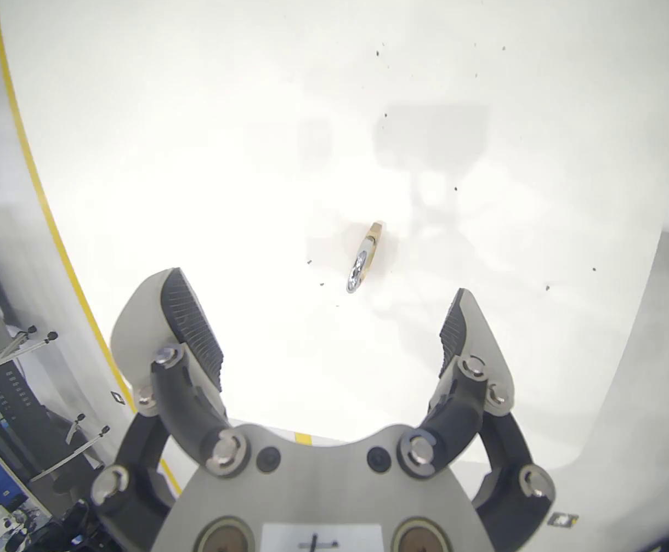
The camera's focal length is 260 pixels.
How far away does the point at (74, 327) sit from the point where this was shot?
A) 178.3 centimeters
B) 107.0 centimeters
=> A
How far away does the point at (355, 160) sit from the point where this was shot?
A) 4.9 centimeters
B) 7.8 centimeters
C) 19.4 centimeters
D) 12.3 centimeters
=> C
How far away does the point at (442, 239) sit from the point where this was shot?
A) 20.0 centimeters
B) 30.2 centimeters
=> A
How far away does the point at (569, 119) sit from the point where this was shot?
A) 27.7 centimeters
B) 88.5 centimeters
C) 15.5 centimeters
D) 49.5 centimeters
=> C
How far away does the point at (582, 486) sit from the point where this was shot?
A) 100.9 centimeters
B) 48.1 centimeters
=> A
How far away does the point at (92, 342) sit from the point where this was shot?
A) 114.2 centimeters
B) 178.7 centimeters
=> B
